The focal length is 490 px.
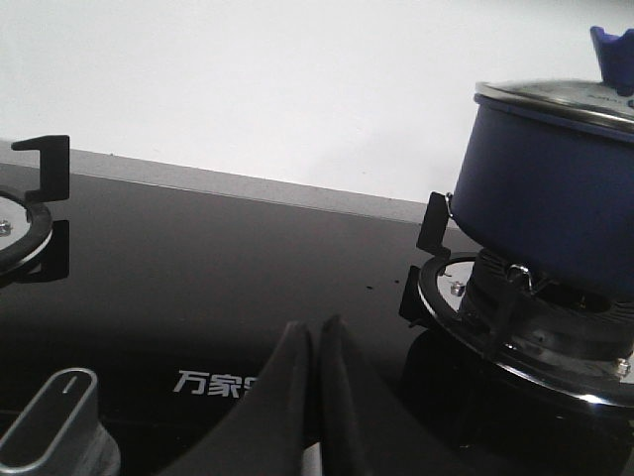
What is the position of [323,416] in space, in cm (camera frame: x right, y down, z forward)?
(0.1, 4.0, 9.9)

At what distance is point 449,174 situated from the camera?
592 mm

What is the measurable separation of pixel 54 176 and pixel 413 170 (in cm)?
38.2

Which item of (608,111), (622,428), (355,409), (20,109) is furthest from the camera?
(20,109)

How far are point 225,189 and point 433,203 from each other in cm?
22.2

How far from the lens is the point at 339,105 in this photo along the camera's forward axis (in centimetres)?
54.9

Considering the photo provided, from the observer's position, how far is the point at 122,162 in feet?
1.74

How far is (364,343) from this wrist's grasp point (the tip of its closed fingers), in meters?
0.18

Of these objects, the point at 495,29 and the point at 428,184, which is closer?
the point at 495,29

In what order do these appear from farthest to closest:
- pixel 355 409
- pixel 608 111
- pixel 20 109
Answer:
pixel 20 109, pixel 608 111, pixel 355 409

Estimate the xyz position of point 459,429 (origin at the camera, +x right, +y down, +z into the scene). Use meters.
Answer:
(0.069, 0.103, 0.239)

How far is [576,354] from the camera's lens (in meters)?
0.30

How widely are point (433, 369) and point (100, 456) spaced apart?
178 mm

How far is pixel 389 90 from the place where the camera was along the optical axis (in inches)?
21.60

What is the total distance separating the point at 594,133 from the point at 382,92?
0.33 m

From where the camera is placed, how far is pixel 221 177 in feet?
1.79

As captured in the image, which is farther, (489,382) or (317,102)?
(317,102)

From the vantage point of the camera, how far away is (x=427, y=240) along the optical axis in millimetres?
406

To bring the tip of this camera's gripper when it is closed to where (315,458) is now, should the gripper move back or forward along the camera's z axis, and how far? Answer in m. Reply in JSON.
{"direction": "forward", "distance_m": 0.057}

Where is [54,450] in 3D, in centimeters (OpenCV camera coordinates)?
(-7.7, 6.8, 14.5)

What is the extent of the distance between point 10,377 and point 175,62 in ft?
1.23

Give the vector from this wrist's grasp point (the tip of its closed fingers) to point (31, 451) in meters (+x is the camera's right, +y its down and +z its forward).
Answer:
(-0.082, 0.034, 0.026)

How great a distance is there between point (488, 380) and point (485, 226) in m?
0.09

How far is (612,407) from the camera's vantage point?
26.7cm

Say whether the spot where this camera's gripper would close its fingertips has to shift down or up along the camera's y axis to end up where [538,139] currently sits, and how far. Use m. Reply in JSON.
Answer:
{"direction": "up", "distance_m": 0.075}

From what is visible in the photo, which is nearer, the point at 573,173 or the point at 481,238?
the point at 573,173

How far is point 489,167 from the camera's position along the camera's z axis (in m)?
0.29
